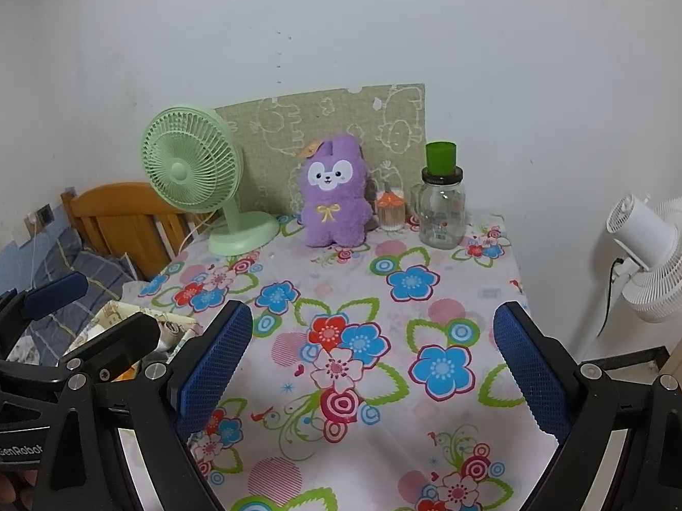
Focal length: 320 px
Operator: Swinging the camera to the left, is the green desk fan lost from view earlier or later than the middle of the current shot? Return JSON.
Robot: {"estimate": "later"}
Operator: Between saying the green desk fan is on the photo's right and saying it is on the photo's left, which is accurate, the second or the first? Return JSON.
Robot: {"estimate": "the second"}
